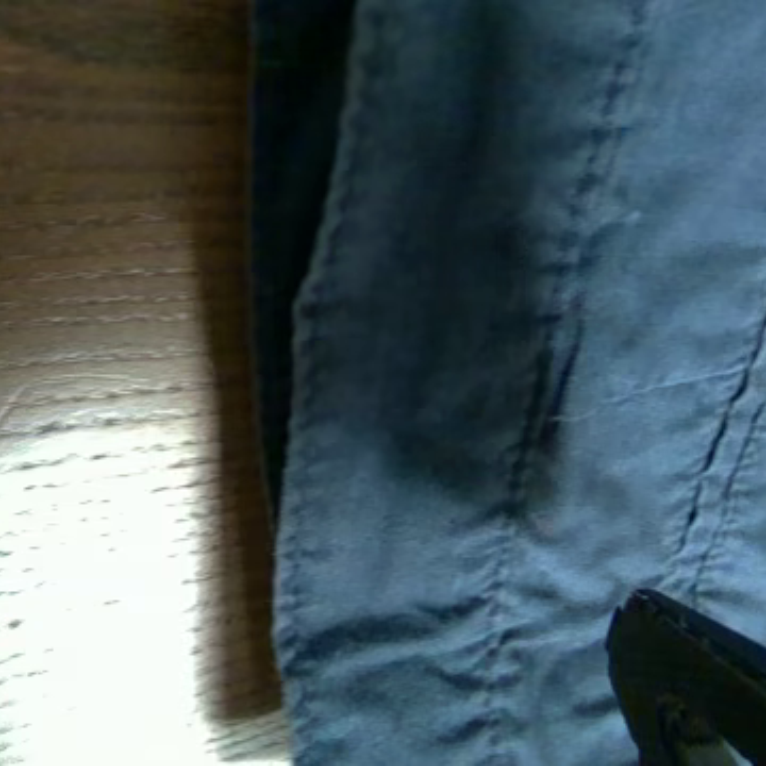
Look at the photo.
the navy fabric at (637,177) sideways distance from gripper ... Right 5.6 cm.
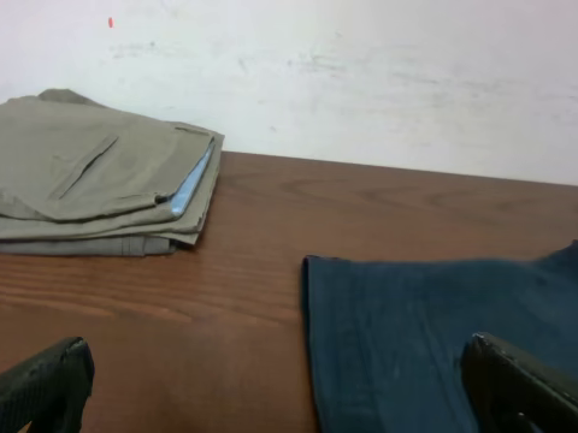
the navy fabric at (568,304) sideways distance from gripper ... Right 28.3 cm.
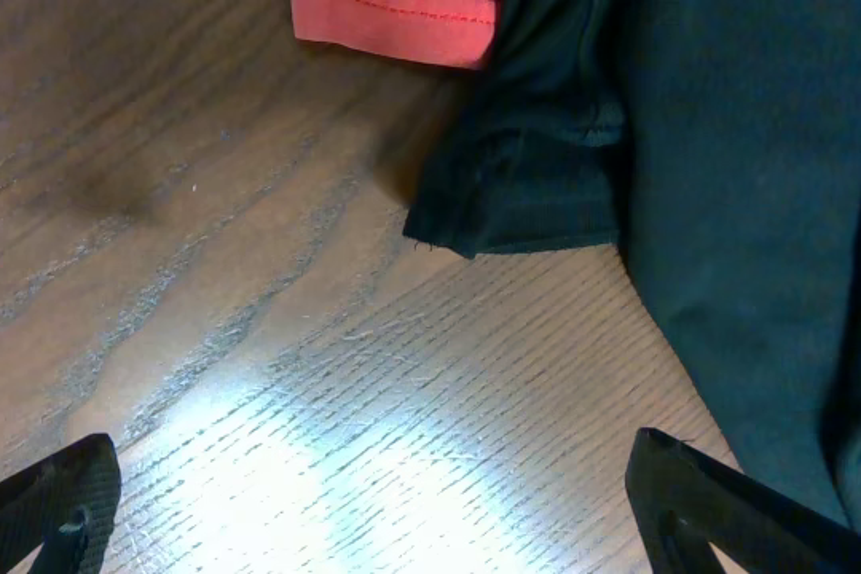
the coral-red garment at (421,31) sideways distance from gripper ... Right 1.4 cm.
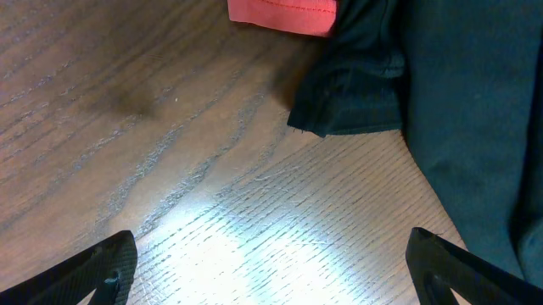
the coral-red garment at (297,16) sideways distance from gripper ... Right 1.4 cm.
